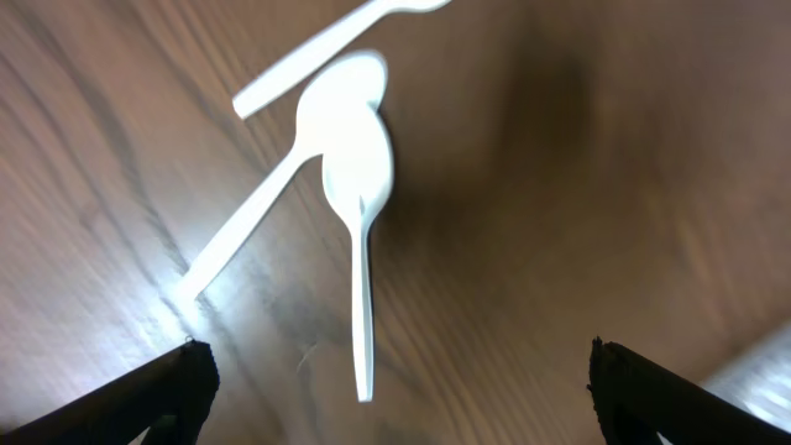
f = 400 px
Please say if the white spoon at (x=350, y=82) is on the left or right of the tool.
Left.
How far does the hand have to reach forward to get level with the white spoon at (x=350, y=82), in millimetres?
162 millimetres.
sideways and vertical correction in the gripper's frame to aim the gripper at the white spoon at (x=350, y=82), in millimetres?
Left: 26 millimetres, then up: 44 millimetres.
